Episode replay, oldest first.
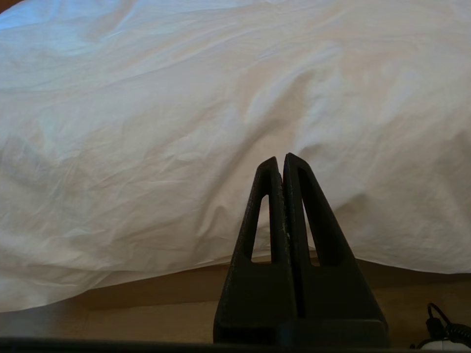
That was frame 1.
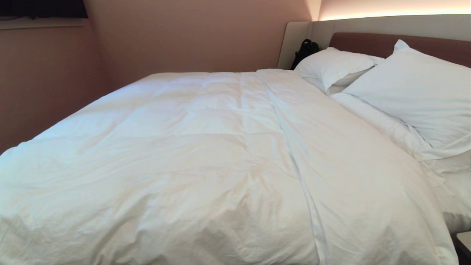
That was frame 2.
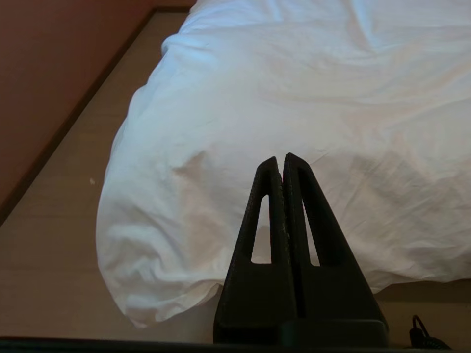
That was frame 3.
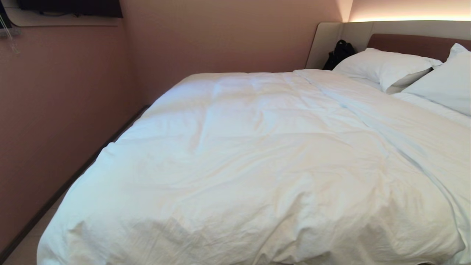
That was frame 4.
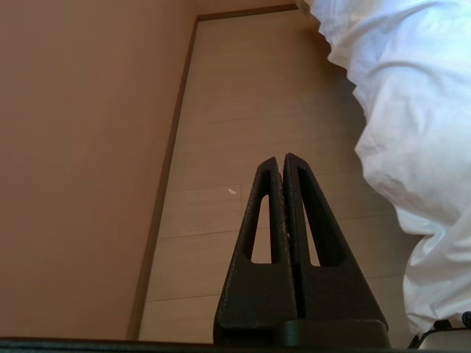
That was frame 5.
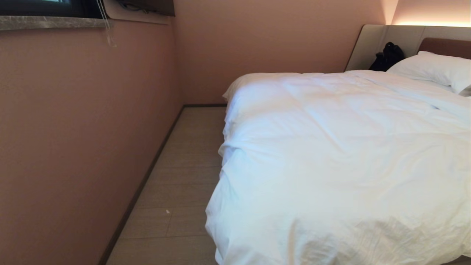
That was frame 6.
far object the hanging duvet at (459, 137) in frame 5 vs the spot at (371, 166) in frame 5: spot at (371, 166) in frame 5
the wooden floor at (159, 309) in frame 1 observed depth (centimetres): 82
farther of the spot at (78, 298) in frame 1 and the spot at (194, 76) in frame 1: spot at (78, 298) in frame 1
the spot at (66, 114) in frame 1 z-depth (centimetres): 41
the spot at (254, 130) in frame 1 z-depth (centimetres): 37
